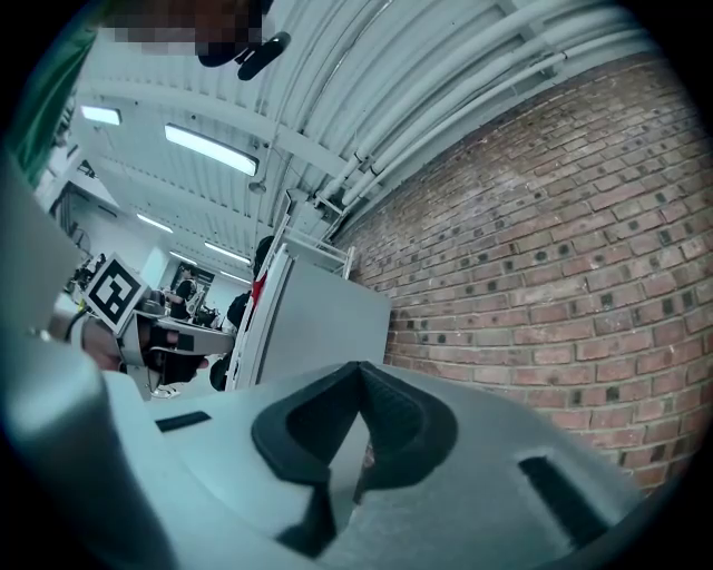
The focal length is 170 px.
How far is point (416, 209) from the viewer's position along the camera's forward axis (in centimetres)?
101.0

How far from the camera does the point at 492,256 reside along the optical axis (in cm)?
51.9

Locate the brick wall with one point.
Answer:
(579, 257)

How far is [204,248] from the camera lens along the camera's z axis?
11.735 ft

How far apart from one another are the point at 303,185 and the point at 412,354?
220.8 centimetres

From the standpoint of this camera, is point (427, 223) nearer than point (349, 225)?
Yes

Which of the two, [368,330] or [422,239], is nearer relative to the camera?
[368,330]

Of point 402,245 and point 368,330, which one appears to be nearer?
point 368,330

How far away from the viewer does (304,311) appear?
557mm

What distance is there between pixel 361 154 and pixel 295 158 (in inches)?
38.59

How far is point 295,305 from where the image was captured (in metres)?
0.543

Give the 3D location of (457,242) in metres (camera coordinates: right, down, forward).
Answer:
(0.446, -0.161, 0.677)

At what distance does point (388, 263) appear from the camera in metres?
1.067

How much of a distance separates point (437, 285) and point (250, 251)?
448.2 centimetres

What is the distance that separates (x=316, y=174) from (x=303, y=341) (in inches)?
76.31

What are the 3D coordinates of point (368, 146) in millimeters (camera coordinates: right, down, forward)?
(77, -953, 1029)

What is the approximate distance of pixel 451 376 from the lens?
49.2 cm

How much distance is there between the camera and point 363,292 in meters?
0.717
